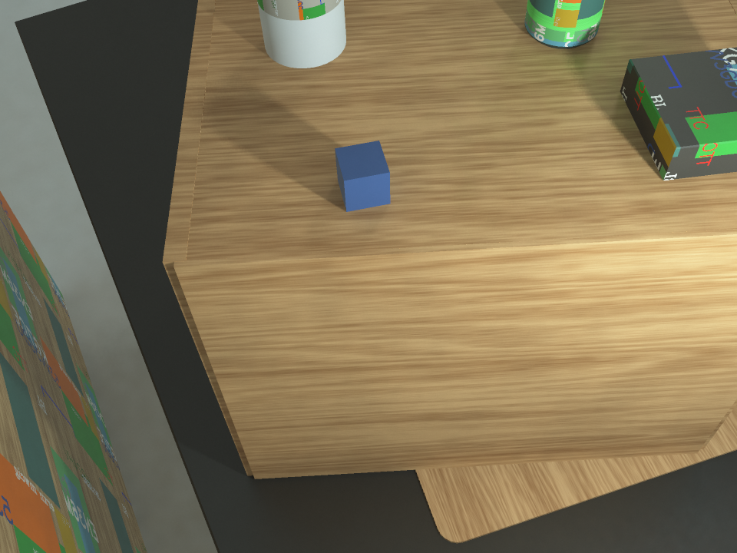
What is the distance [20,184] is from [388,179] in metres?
1.563

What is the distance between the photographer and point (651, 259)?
0.476 metres

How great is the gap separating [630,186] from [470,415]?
0.779ft

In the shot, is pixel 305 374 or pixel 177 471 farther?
pixel 177 471

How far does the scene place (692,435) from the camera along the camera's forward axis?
684 mm

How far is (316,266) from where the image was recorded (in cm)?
46.6

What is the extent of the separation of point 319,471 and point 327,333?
0.751ft

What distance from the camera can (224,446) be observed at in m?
0.739

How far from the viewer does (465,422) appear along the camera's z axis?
643mm

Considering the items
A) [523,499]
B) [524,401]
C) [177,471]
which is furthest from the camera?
[177,471]

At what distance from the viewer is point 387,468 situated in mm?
711

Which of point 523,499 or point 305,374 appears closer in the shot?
point 305,374

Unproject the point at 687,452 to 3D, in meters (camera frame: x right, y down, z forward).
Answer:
(0.289, 0.159, 0.713)

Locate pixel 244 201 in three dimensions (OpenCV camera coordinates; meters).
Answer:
(-0.077, -0.046, 0.488)

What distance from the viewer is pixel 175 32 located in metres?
1.118

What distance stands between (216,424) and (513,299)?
0.368m

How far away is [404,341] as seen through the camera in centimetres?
53.8

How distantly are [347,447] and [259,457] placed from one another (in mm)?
77

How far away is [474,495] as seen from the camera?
700mm

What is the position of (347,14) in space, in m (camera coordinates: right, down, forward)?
(-0.016, -0.198, 0.598)

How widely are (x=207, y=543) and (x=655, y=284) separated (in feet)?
3.320

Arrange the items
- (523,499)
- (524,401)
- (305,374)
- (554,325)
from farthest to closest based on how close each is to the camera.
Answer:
(523,499)
(524,401)
(305,374)
(554,325)

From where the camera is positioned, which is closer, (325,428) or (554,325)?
(554,325)
